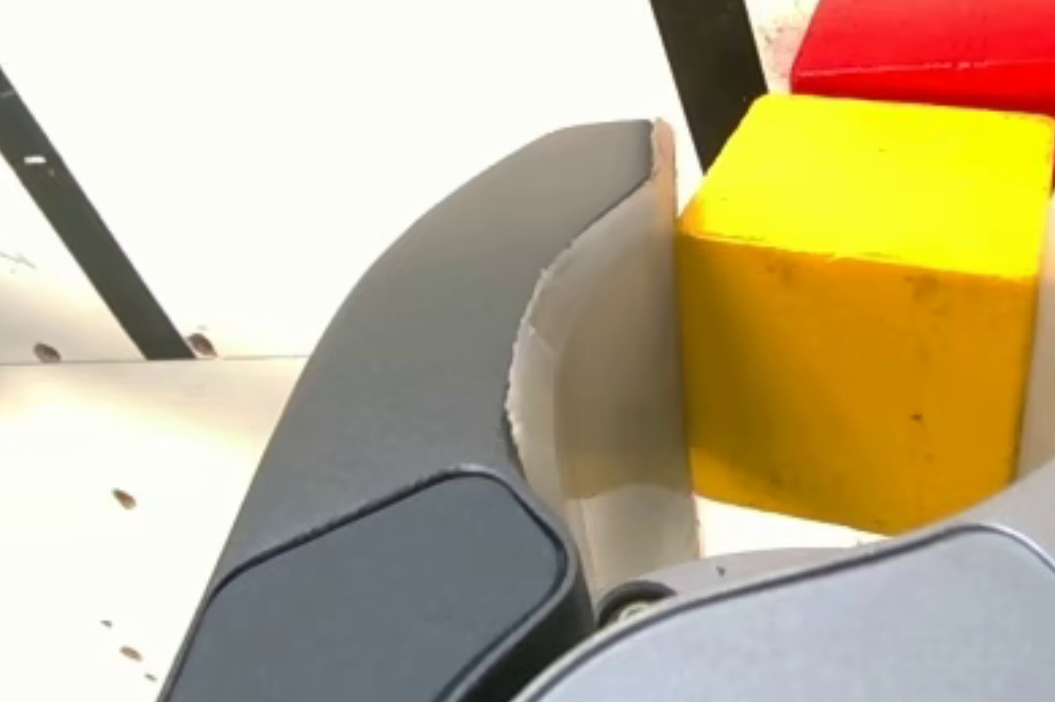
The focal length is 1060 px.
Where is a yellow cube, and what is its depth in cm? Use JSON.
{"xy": [861, 242], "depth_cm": 11.2}
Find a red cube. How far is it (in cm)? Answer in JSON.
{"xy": [974, 33], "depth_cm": 15.3}
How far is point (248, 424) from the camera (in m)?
0.316
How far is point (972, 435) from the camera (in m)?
0.114
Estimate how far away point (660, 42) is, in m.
0.203
